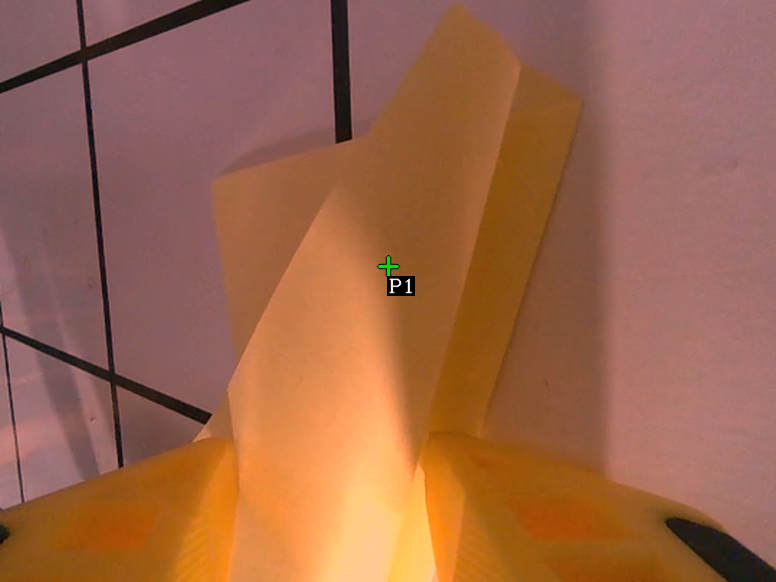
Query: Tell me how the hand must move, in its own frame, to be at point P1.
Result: right by 1.0 cm, up by 2.9 cm, forward by 1.5 cm
